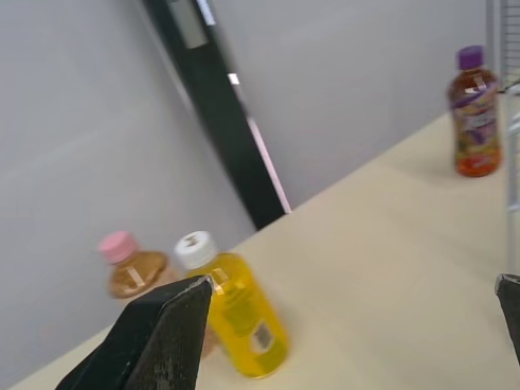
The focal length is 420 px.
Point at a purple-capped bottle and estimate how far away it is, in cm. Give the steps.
Position in the image: (477, 114)
Edges: (469, 47), (477, 177)
Span in pixels = sqrt((477 - 469)^2 + (177 - 47)^2) = 130 px
Real span: about 15.8 cm
Depth = focal length * real span / span in pixels = 420 * 15.8 / 130 = 51.0 cm
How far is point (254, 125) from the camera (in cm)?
69.2
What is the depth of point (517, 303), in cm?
9.3
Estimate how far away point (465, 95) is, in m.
0.485
